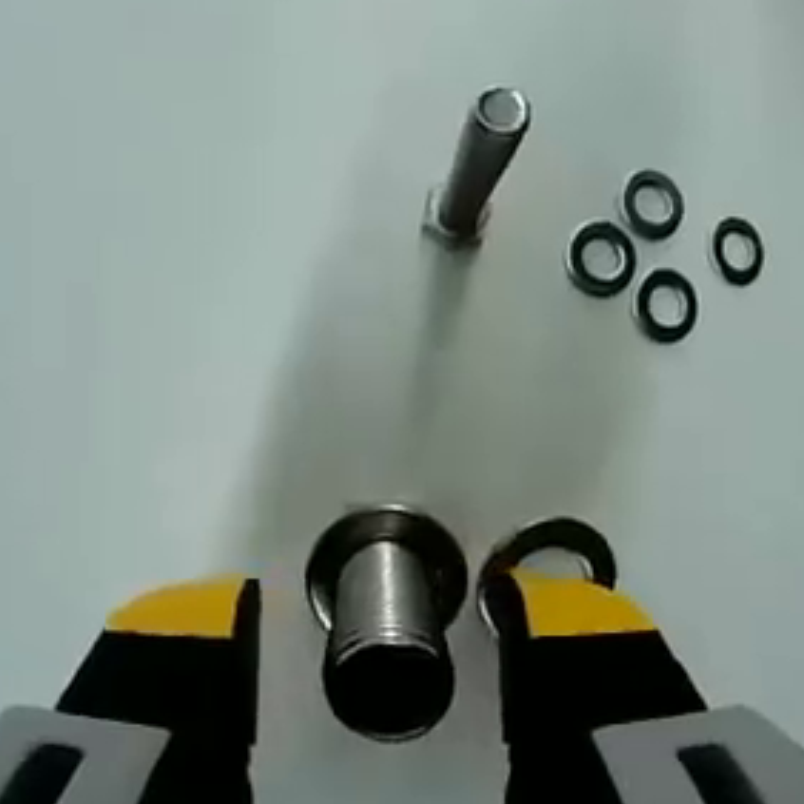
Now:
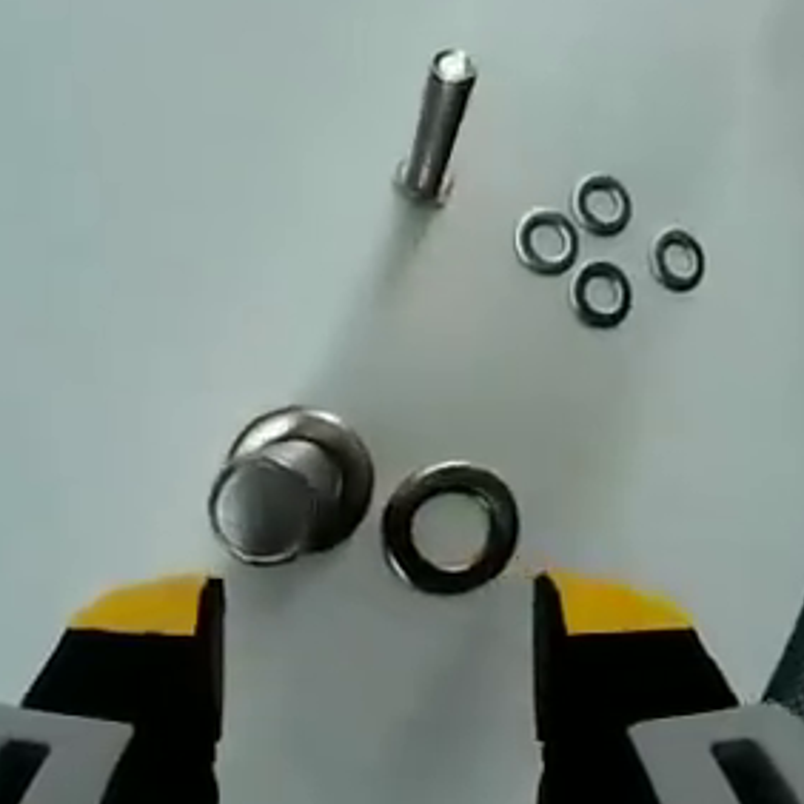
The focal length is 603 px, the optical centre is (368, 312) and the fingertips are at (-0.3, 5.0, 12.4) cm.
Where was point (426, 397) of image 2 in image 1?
[502, 456]
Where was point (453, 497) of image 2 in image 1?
[548, 552]
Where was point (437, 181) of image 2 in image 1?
[475, 218]
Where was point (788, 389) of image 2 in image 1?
out of view
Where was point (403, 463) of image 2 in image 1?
[491, 529]
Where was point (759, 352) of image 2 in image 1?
out of view
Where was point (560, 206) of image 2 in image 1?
[608, 215]
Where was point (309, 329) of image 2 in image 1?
[363, 405]
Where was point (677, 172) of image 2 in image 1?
[710, 152]
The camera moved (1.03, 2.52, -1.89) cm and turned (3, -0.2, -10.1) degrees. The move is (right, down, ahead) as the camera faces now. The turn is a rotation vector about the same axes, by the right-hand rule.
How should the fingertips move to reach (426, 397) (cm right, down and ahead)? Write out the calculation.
Match in image 1: (502, 456)
Lens distortion: small
With the camera's turn undone = (502, 456) rotated by (-3, 0.2, 10.1) degrees = (476, 512)
Shift in y = 512 - 397 = 115 px
Pixels from centre = 512 - 312 = 200 px
Depth = (focal length × move down - pixels from centre × move ahead) / shift = (603 × 2.52 - 200 × (-1.89)) / 115 = (1519.56 - (-378)) / 115 = 1897.56 / 115 = 16.5 cm
Right of the camera = (x - centre x) × depth / focal length = (426 - 368) × 16.5 / 603 = 1.6 cm
Down from the camera = (y - centre y) × depth / focal length = (397 - 312) × 16.5 / 603 = 2.3 cm
Offset = (right, down, depth) - fingertips = (1.6, 2.3, 16.5) - (-0.3, 5.0, 12.4) = (1.9, -2.7, 4.1) cm
Between the fingers? no
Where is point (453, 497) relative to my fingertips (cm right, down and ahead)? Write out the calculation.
Match in image 1: (548, 552)
Lens distortion: too large to triangulate
Depth by eye ≈ 15.4 cm
Right of the camera ≈ 2.3 cm
Down from the camera ≈ 4.9 cm
Offset = (right, down, depth) - fingertips = (2.3, 4.9, 15.4) - (-0.3, 5.0, 12.4) = (2.6, -0.1, 3.0) cm
Between the fingers? no
